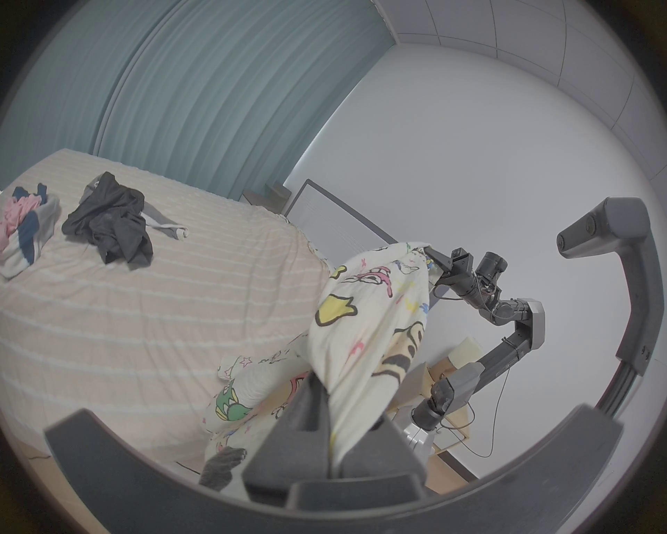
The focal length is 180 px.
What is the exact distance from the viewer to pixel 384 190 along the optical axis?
45.00 inches

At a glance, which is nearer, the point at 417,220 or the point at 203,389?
the point at 203,389

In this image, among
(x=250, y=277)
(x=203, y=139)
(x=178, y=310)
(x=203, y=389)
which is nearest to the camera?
(x=203, y=389)

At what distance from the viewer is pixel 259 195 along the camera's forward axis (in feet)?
5.82

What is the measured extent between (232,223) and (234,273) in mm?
474

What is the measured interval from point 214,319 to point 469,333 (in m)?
1.19

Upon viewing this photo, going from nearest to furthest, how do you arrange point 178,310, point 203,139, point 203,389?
point 203,389
point 178,310
point 203,139

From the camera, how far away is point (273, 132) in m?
1.38

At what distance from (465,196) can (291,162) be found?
5.359 feet

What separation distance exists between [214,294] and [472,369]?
796mm

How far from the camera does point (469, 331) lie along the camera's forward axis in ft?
2.71

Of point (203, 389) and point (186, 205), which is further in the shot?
point (186, 205)

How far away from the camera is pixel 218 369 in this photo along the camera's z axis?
0.34 meters

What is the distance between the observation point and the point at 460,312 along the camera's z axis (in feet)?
2.85

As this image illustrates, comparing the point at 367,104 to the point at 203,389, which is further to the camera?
the point at 367,104

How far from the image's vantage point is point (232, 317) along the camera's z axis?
1.618 feet

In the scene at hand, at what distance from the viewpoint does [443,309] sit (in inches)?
36.28

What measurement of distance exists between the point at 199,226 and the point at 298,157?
1.39 metres

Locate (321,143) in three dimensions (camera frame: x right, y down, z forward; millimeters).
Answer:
(-115, -1225, 1576)

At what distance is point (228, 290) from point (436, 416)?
747 millimetres

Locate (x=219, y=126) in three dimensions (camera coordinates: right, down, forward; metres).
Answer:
(-0.899, -1.104, 1.039)

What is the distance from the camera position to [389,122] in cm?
116.6

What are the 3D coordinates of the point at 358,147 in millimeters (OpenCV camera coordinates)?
(209, -985, 1312)
